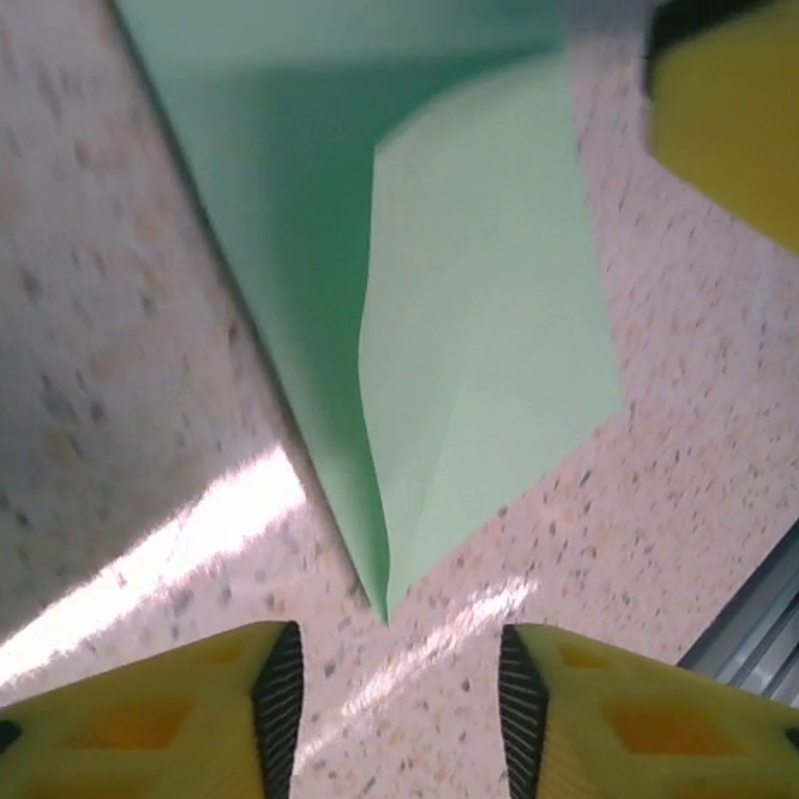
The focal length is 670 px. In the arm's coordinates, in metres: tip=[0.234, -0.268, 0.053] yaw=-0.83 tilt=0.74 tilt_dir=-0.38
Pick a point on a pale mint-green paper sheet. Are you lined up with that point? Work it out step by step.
Pale mint-green paper sheet: at (480, 364)
Going straight down, the gripper lands at: (255, 560)
Error right in the image ≈ 0.059 m
Error up in the image ≈ 0.033 m
Image right, in the arm's axes = (cos(yaw), sin(yaw)) = (cos(-0.83), sin(-0.83)) = (0.675, -0.738)
Image up, in the arm's axes = (-sin(yaw), cos(yaw)) = (0.738, 0.675)
Move = error right · image right + error up · image up = 0.059 · (0.675, -0.738) + 0.033 · (0.738, 0.675) = (0.064, -0.021) m
Goal = tip + move = (0.234, -0.268) + (0.064, -0.021) = (0.298, -0.289) m
Distance to move = √(0.064² + (-0.021)²) = 0.067 m
Lined up (within 0.02 m)? 0.067 ≥ 0.02, so no
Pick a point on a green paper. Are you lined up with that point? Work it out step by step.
Green paper: at (282, 93)
Going straight down, the gripper lands at: (255, 560)
Error right in the image ≈ 0.008 m
Error up in the image ≈ 0.084 m
Image right, in the arm's axes = (cos(yaw), sin(yaw)) = (cos(-0.83), sin(-0.83)) = (0.675, -0.738)
Image up, in the arm's axes = (-sin(yaw), cos(yaw)) = (0.738, 0.675)
Move = error right · image right + error up · image up = 0.008 · (0.675, -0.738) + 0.084 · (0.738, 0.675) = (0.067, 0.051) m
Goal = tip + move = (0.234, -0.268) + (0.067, 0.051) = (0.301, -0.217) m
Distance to move = √(0.067² + 0.051²) = 0.084 m
Lined up (within 0.02 m)? 0.084 ≥ 0.02, so no
